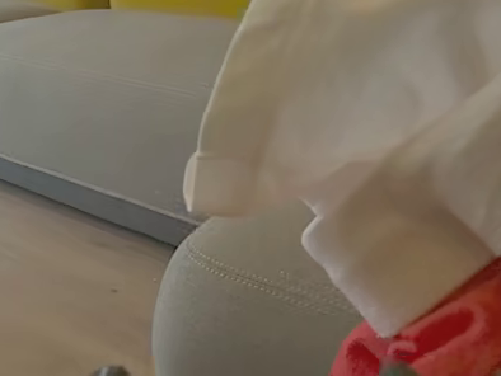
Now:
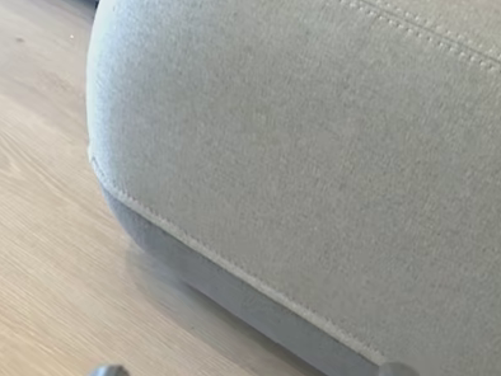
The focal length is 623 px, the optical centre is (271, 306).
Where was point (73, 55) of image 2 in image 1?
[156, 295]
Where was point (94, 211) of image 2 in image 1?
out of view
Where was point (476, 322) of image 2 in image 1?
out of view
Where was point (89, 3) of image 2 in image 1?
[167, 243]
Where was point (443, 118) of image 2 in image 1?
out of view
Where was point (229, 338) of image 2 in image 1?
out of view
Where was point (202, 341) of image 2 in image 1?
out of view
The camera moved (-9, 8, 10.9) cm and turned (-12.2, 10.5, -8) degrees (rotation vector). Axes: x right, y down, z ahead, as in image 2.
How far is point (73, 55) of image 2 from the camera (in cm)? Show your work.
Match in image 1: (156, 295)
Lens distortion: small
Without the rotation = (156, 295) rotated by (12.2, -10.5, 8) degrees = (39, 130)
Shift in y = 130 - 55 = 75 px
Pixels from centre = 130 - 306 = -176 px
Depth = (focal length * move down - pixels from centre * move ahead) / shift = (623 * 8 - (-176) * 10.9) / 75 = (4984 - (-1918.4)) / 75 = 6902.4 / 75 = 92.0 cm
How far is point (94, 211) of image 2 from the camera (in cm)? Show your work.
Match in image 1: out of view, so can't triangulate
Depth by eye ≈ 69.6 cm
